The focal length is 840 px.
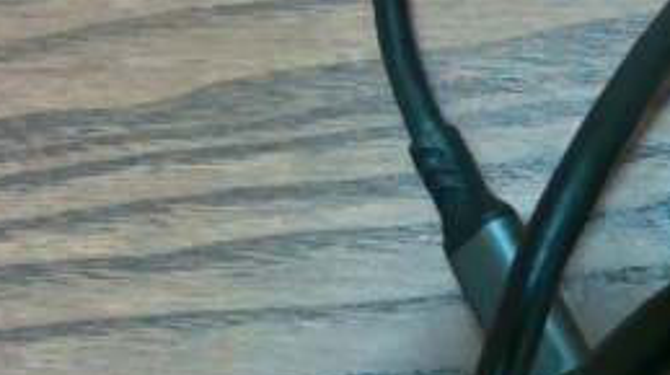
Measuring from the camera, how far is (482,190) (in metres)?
0.109

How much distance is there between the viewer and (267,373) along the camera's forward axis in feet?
0.370

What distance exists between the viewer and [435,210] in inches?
4.38

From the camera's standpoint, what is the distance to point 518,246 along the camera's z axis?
0.105 metres

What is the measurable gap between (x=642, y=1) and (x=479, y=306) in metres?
0.047

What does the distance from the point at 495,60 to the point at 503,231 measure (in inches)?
0.96

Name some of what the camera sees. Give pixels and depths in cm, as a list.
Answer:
- grey-sleeved plug [485, 267]: 10.5 cm

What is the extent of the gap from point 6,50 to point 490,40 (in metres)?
0.072

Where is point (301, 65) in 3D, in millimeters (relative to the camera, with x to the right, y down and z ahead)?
(-4, -17, 122)

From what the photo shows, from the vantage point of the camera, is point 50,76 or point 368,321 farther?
point 50,76

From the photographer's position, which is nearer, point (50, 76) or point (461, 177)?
point (461, 177)

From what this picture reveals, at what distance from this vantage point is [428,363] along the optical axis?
107mm

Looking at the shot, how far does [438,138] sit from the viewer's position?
113 mm

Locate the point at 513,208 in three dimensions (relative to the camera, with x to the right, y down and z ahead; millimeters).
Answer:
(24, 3, 108)

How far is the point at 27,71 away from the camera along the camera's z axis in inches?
5.27

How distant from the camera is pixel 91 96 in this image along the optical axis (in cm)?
13.0
